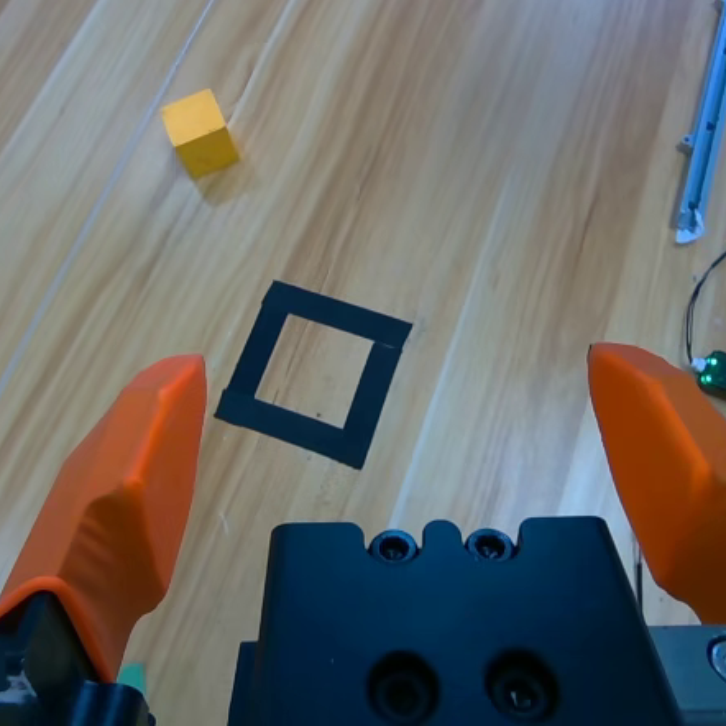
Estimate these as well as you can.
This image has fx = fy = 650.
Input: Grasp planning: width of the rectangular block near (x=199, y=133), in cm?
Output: 3.8 cm
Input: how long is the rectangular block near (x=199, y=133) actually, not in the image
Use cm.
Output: About 5.4 cm, I think.
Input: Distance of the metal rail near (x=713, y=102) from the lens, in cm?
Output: Around 45.0 cm.
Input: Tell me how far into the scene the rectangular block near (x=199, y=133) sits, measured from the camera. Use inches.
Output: It's roughly 17.7 in from the lens.
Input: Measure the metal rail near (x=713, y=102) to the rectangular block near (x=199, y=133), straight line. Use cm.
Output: approx 36.1 cm
